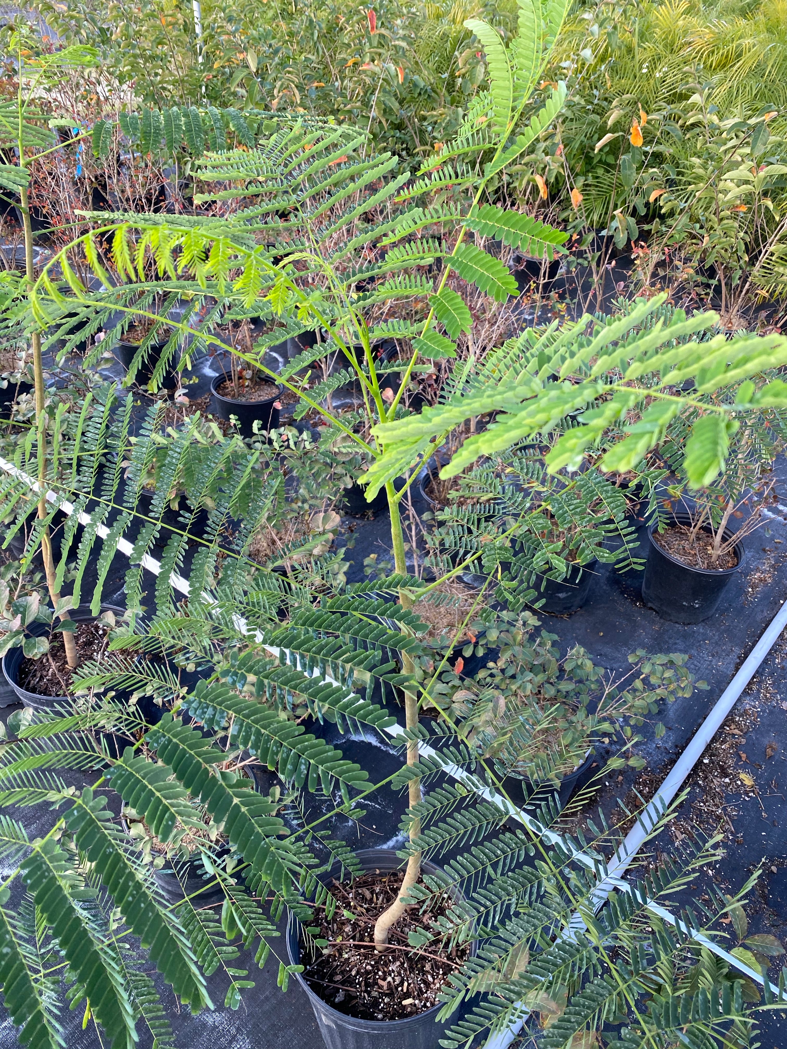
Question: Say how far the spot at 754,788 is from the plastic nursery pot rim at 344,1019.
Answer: 0.91 m

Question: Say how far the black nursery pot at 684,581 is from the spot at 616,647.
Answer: 0.21 m

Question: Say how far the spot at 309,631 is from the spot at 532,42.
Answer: 0.66 m

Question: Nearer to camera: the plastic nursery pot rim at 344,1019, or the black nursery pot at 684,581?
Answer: The plastic nursery pot rim

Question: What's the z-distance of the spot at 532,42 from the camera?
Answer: 0.91 m

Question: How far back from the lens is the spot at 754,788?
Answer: 1.67 m

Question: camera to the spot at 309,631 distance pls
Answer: 0.97 m

